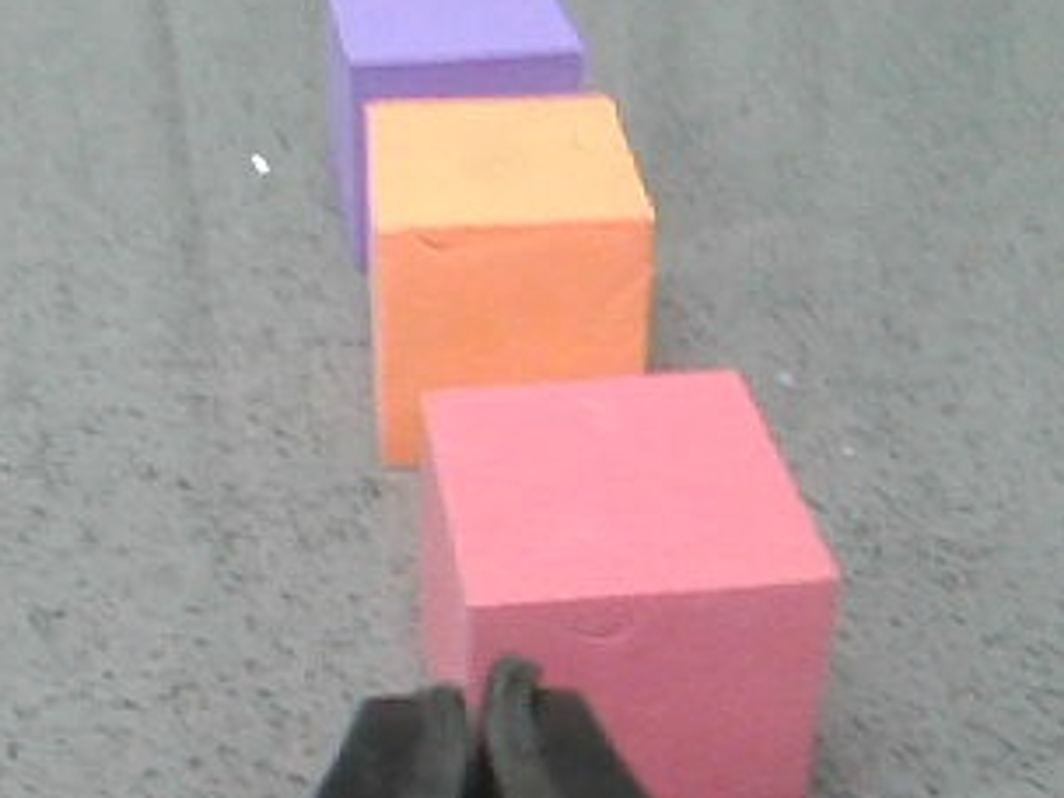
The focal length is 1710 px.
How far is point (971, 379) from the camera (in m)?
0.422
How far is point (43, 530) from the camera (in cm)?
37.2
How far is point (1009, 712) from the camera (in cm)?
32.7
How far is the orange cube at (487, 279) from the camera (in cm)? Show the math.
True span ≈ 6.0 cm
Endpoints: (371, 282), (651, 275)
Span in the image = √((651 - 371)² + (282 - 275)²) = 280 px
Depth = focal length × true span / span in the image = 1710 × 6.0 / 280 = 36.6 cm
